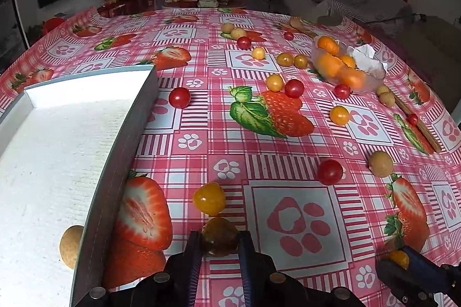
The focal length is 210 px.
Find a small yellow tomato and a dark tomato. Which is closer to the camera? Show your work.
Small yellow tomato: pixel (259, 54), depth ≈ 25.7 cm
Dark tomato: pixel (179, 97), depth ≈ 18.2 cm
Compare the depths: 18.2 < 25.7
Answer: dark tomato
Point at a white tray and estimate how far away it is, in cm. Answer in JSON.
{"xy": [74, 130], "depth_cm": 17.0}
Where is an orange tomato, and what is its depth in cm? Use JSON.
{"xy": [325, 43], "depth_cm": 23.4}
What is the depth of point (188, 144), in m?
0.170
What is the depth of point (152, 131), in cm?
17.7
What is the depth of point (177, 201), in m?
0.142
